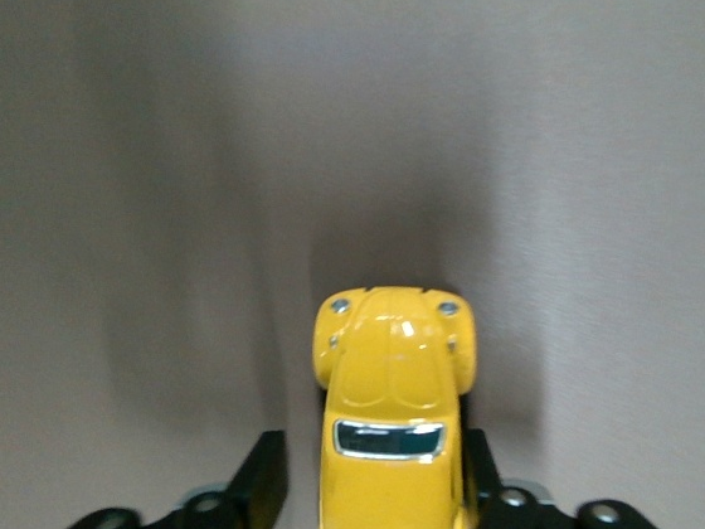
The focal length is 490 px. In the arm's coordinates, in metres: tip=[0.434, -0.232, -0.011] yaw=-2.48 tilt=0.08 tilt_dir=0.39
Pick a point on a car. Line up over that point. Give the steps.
Car: at (393, 441)
Spot straight below the gripper: (373, 450)
Gap right in the picture ≈ 0.011 m
Gap up in the picture ≈ 0.022 m
Picture right, in the arm's axes = (cos(yaw), sin(yaw)) = (cos(-2.48), sin(-2.48)) = (-0.789, -0.614)
Picture up, in the arm's axes = (-sin(yaw), cos(yaw)) = (0.614, -0.789)
Move = gap right × picture right + gap up × picture up = 0.011 × (-0.789, -0.614) + 0.022 × (0.614, -0.789) = (0.005, -0.024) m
Goal = tip + move = (0.434, -0.232) + (0.005, -0.024) = (0.439, -0.256) m
Length of the move = √(0.005² + (-0.024)²) = 0.025 m
Lined up before moving (within 0.02 m)? 0.025 ≥ 0.02, so no
